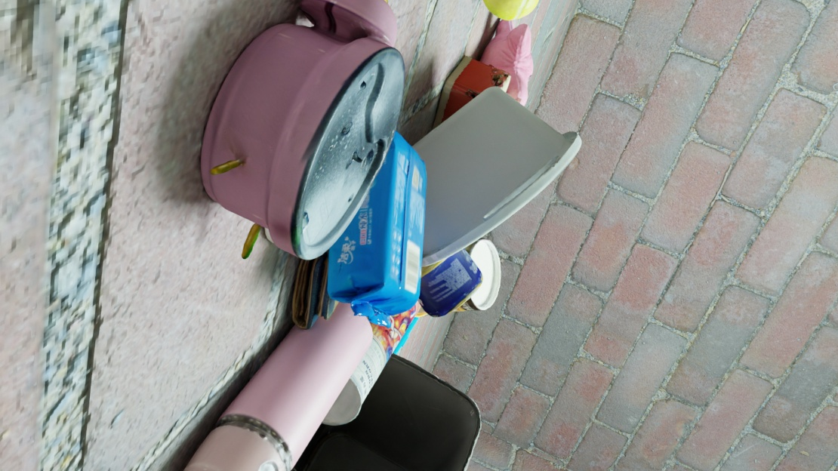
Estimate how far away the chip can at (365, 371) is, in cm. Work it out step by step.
Edges: (417, 301), (340, 425)
Real size parallel to the image plane ≈ 16.4 cm
Size in pixels = √((417 - 340)² + (425 - 301)²) = 146 px
Focal length ≈ 690 px
Distance = focal length × real size / size in pixels = 690 × 16.4 / 146 = 77.5 cm
